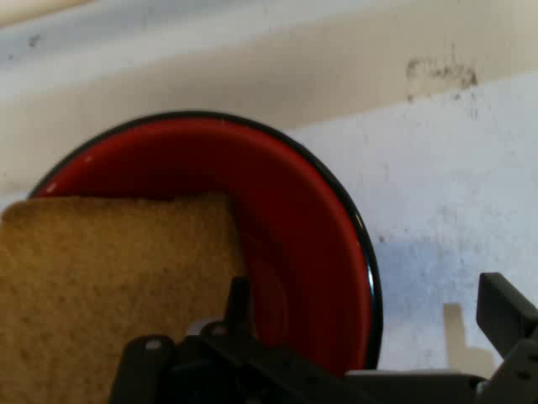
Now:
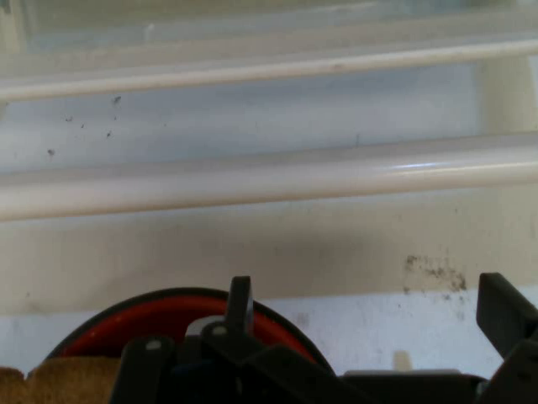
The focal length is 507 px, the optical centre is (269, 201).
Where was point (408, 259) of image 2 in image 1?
[410, 64]
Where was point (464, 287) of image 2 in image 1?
[475, 81]
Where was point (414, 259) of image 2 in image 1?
[417, 63]
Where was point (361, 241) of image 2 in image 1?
[354, 54]
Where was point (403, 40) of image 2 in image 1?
out of view
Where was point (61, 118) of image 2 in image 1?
out of view
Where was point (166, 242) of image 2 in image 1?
[141, 94]
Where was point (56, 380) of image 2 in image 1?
[27, 222]
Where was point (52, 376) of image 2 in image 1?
[21, 219]
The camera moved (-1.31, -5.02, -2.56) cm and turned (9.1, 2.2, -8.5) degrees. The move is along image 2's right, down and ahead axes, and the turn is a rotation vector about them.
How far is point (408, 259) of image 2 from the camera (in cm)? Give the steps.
Match in image 1: (410, 64)
Lens distortion: small
Without the rotation = (410, 64) rotated by (-9.1, -2.2, 8.5) degrees = (398, 168)
Disparity in y = 168 − 259 = -91 px
Pixels from centre = 168 − 201 = -33 px
Depth = (focal length × move down − pixels from centre × move ahead) ÷ disparity = (507 × (-5.02) − (-33) × (-2.56)) ÷ (-91) = (-2545.14 − 84.48) ÷ (-91) = -2629.62 ÷ (-91) = 28.9 cm
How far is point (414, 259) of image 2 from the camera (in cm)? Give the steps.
Match in image 1: (417, 63)
Lens distortion: small
Without the rotation = (417, 63) rotated by (-9.1, -2.2, 8.5) degrees = (405, 168)
Disparity in y = 168 − 259 = -91 px
Pixels from centre = 168 − 201 = -33 px
Depth = (focal length × move down − pixels from centre × move ahead) ÷ disparity = (507 × (-5.02) − (-33) × (-2.56)) ÷ (-91) = (-2545.14 − 84.48) ÷ (-91) = -2629.62 ÷ (-91) = 28.9 cm
